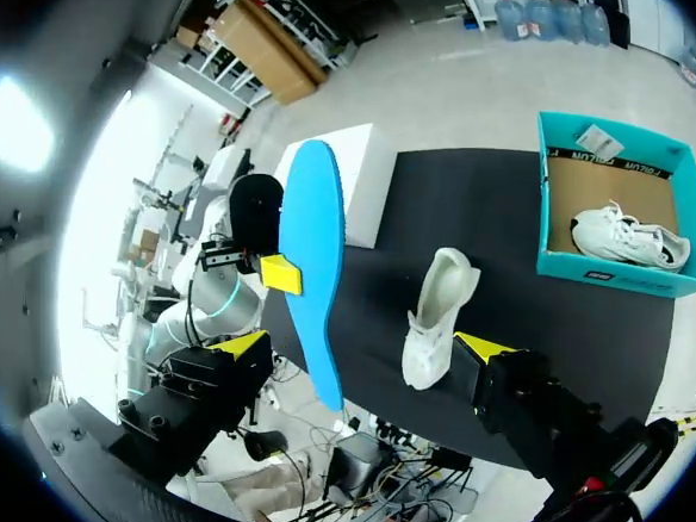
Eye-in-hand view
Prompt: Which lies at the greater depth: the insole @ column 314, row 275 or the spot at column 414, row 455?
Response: The spot at column 414, row 455 is farther.

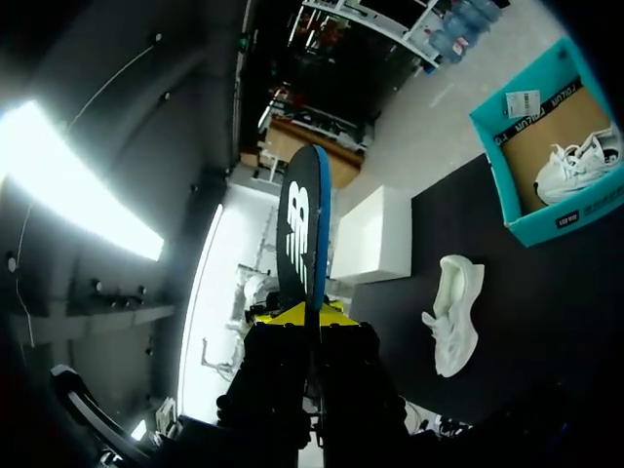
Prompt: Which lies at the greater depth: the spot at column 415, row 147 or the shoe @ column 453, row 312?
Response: The spot at column 415, row 147 is farther.

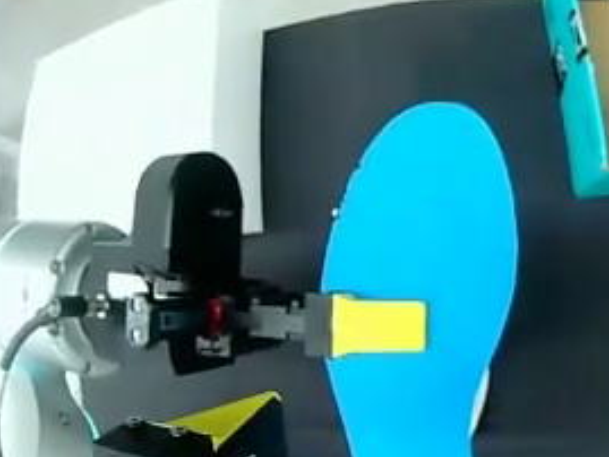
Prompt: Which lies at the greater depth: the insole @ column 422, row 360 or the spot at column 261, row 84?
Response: The spot at column 261, row 84 is farther.

